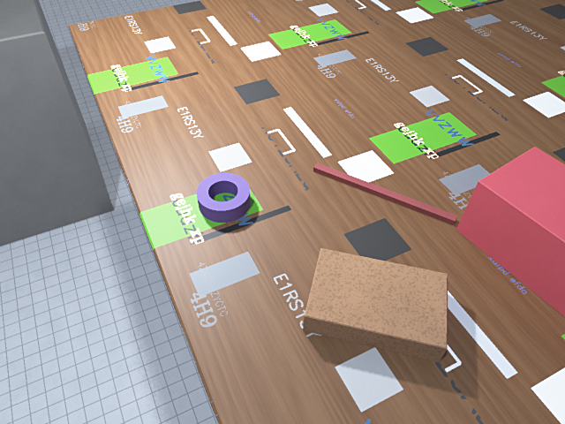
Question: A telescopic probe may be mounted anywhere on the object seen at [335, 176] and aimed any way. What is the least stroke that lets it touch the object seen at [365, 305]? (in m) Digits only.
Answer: 0.086

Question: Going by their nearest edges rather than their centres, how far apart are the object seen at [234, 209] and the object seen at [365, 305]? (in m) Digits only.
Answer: 0.100

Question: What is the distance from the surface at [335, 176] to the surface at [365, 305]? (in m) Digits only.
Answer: 0.182

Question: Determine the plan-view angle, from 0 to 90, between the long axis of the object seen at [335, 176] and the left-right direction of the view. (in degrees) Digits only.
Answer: 30

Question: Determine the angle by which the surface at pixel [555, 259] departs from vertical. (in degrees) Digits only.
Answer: 0

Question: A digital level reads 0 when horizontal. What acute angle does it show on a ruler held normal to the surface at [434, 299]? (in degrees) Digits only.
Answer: 90

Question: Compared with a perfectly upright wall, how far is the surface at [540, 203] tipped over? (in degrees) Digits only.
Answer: 90

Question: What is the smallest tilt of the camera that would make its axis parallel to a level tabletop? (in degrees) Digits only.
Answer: 48

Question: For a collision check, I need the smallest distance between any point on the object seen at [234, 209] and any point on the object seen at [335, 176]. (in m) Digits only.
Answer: 0.084

